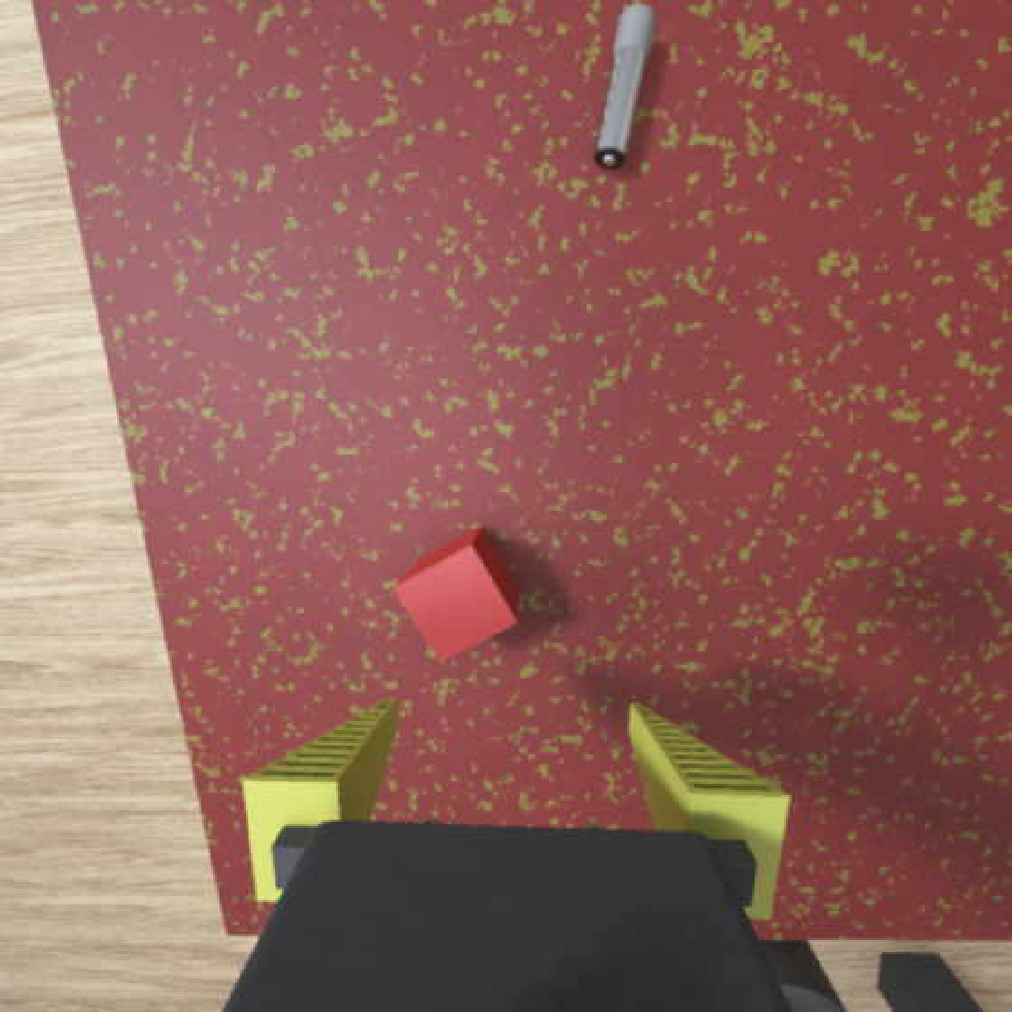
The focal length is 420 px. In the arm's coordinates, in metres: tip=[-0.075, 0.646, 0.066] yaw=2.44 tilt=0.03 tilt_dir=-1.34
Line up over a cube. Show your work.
Cube: at (459, 595)
Going straight down, the gripper lands at: (518, 611)
Gap right in the image ≈ -0.024 m
Gap up in the image ≈ 0.024 m
Image right, in the arm's axes = (cos(yaw), sin(yaw)) = (cos(2.44), sin(2.44)) = (-0.764, 0.645)
Image up, in the arm's axes = (-sin(yaw), cos(yaw)) = (-0.645, -0.764)
Move = gap right · image right + gap up · image up = -0.024 · (-0.764, 0.645) + 0.024 · (-0.645, -0.764) = (0.003, -0.034) m
Target = tip + move = (-0.075, 0.646) + (0.003, -0.034) = (-0.072, 0.612) m
Length of the move = √(0.003² + (-0.034)²) = 0.034 m
Lined up already (within 0.02 m)? 0.034 ≥ 0.02, so no
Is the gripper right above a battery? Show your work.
Battery: at (624, 85)
Going straight down, the gripper lands at: (518, 611)
Gap right in the image ≈ 0.038 m
Gap up in the image ≈ 0.229 m
Image right, in the arm's axes = (cos(yaw), sin(yaw)) = (cos(2.44), sin(2.44)) = (-0.764, 0.645)
Image up, in the arm's axes = (-sin(yaw), cos(yaw)) = (-0.645, -0.764)
Move = gap right · image right + gap up · image up = 0.038 · (-0.764, 0.645) + 0.229 · (-0.645, -0.764) = (-0.177, -0.150) m
Target = tip + move = (-0.075, 0.646) + (-0.177, -0.150) = (-0.252, 0.496) m
Length of the move = √((-0.177)² + (-0.150)²) = 0.232 m
Lined up (within 0.02 m)? 0.232 ≥ 0.02, so no
